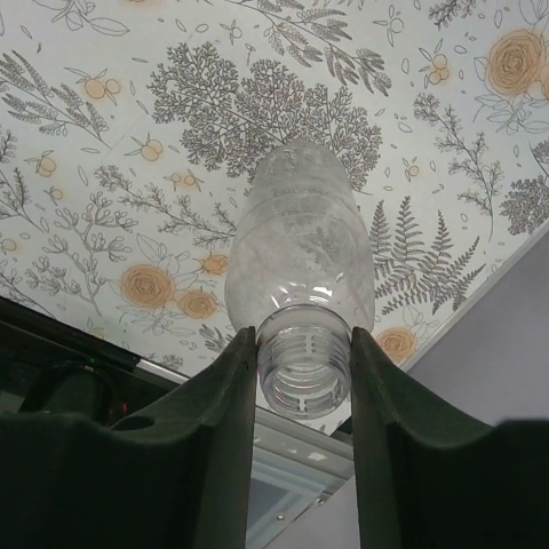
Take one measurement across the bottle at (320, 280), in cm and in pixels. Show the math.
Actual span ≈ 5.8 cm
Endpoints: (227, 280), (373, 280)
Apparent span = 373 − 227 = 146 px
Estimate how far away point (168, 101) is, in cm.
27.9
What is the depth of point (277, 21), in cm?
26.4
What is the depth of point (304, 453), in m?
0.466
